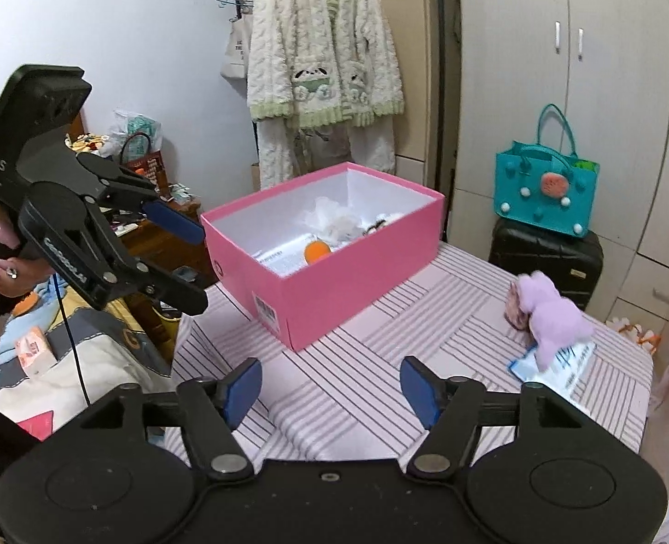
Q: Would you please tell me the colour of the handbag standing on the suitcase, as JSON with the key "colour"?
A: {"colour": "teal"}
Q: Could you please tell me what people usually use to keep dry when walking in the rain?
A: An umbrella or a raincoat
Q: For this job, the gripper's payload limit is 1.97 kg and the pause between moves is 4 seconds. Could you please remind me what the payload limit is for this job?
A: 1.97 kg
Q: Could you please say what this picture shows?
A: A black gripper faces a table in a bedroom-like room, with an open box and a soft toy on the tabletop and clothes, cupboards and a bag behind.
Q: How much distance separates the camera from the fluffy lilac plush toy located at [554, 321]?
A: 31.4 cm.
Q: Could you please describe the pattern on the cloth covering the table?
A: The cloth has patches of stripes running in different directions.
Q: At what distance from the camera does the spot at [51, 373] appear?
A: 60.8 cm.
